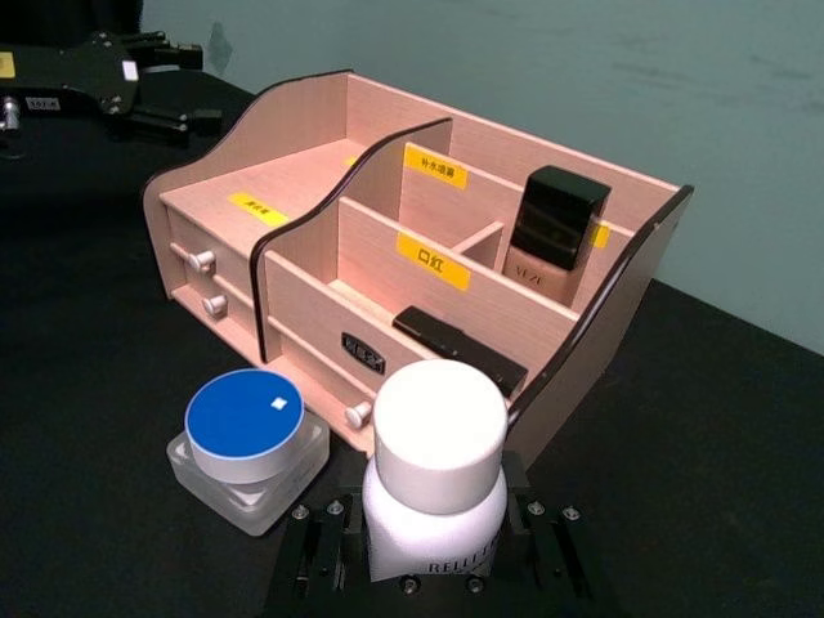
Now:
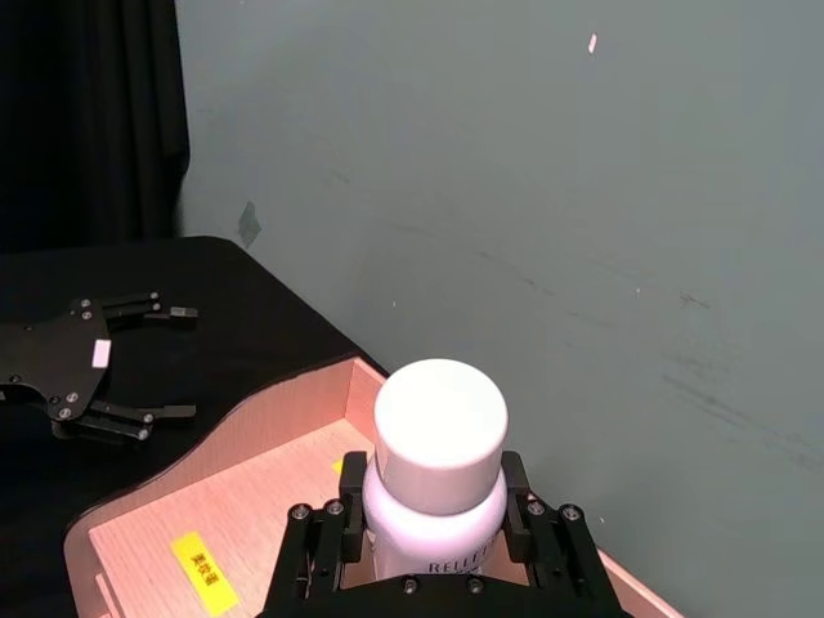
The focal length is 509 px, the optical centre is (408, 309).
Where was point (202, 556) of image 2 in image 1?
[253, 202]
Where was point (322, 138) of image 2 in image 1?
out of view
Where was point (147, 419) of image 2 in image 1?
[182, 118]
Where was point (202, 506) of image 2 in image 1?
[244, 181]
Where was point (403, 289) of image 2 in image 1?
[380, 63]
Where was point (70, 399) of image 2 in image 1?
[115, 100]
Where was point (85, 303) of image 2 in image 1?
[103, 35]
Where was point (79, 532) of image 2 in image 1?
[152, 194]
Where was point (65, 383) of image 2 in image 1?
[107, 89]
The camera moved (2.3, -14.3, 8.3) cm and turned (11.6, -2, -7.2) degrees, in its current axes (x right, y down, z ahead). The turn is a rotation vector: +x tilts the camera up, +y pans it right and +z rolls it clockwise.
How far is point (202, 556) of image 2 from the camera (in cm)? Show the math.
In image 1: (253, 202)
Lens distortion: small
With the camera's turn undone = (253, 202) rotated by (-11.6, 2, 7.2) degrees = (284, 290)
Shift in y = 290 - 556 = -266 px
Pixels from centre = 290 - 309 = -19 px
Depth = (focal length · move down - pixels from centre · move ahead) / shift = (509 · (-14.3) - (-19) · 8.3) / (-266) = (-7278.7 - (-157.7)) / (-266) = -7121 / (-266) = 26.8 cm
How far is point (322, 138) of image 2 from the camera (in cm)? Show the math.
In image 1: out of view, so can't triangulate
Depth by eye ≈ 60.9 cm
